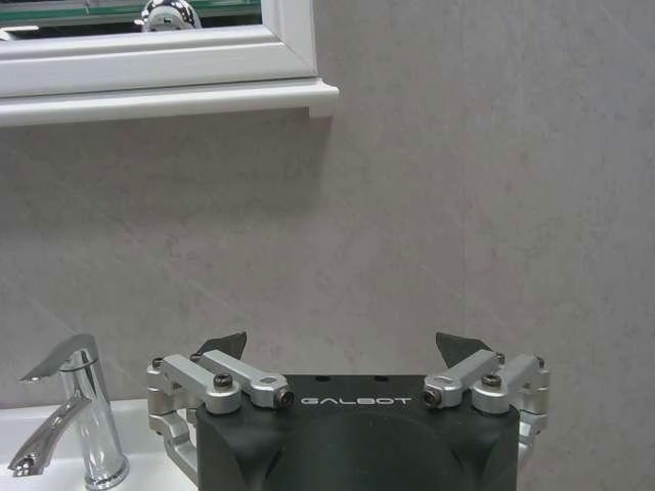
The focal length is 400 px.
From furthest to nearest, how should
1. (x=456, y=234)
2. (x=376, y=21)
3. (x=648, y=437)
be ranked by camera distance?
1. (x=648, y=437)
2. (x=456, y=234)
3. (x=376, y=21)

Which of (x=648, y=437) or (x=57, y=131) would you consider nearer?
(x=57, y=131)

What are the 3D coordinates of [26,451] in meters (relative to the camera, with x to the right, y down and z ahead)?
(-0.283, 0.194, 0.377)

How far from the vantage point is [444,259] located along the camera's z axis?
0.533 m

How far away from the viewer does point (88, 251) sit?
521mm

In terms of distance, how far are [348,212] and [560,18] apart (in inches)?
13.64

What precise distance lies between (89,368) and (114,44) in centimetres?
35.2

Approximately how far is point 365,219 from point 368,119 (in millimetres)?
126

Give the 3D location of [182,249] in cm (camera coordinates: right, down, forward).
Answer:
(-18.4, 0.1, 52.3)

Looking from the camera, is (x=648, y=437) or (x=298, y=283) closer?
(x=298, y=283)

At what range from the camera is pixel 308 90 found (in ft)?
1.252

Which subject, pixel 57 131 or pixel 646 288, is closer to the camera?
pixel 57 131

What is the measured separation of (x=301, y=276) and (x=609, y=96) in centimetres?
45.2

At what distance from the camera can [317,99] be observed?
1.274ft

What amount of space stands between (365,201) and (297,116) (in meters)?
0.137

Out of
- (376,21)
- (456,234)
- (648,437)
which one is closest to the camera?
(376,21)

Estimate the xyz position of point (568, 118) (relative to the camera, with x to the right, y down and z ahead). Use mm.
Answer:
(311, -166, 500)

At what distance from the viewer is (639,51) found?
0.486 metres

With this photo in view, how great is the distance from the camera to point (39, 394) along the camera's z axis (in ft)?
1.829

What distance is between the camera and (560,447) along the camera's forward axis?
0.590 meters

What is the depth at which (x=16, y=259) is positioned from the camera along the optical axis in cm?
52.2

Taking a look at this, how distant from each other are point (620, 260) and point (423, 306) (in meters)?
0.275

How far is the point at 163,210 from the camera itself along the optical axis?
51.3cm
